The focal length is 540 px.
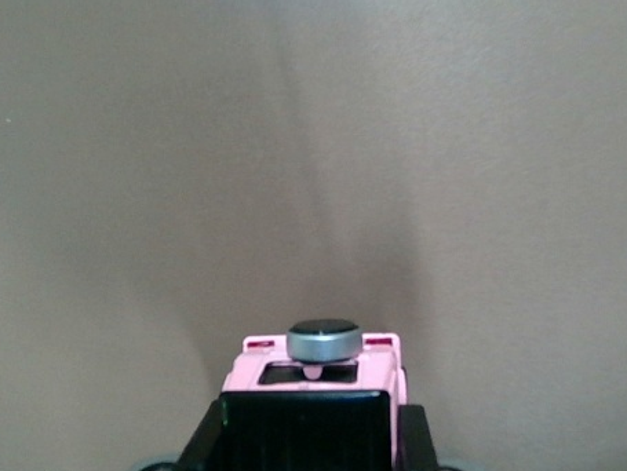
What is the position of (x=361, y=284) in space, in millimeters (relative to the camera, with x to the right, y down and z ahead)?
(17, 17, 180)

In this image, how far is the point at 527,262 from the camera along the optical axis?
0.567 ft

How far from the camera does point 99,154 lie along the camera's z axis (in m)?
0.190

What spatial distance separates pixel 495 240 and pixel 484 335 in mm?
32

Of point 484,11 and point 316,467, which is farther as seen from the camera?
point 484,11

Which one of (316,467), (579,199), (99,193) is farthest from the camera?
(99,193)

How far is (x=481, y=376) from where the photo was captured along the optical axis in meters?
0.175

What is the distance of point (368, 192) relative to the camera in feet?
0.587

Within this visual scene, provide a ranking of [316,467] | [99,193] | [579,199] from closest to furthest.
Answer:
[316,467], [579,199], [99,193]

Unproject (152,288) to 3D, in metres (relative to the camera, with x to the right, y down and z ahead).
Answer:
(-0.055, 0.018, 0.189)

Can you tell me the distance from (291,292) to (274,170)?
42mm

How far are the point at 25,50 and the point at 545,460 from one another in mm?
228

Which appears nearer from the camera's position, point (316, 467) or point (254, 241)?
point (316, 467)

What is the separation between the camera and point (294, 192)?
18.2cm

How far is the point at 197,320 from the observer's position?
0.187 metres

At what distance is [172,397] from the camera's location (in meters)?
0.189

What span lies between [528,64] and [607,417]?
0.122 metres

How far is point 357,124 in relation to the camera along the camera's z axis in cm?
17.9

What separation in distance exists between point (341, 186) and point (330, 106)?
0.027m

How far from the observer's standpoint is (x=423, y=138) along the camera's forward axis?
17.6 centimetres

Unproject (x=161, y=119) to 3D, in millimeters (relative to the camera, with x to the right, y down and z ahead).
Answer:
(-52, -40, 187)
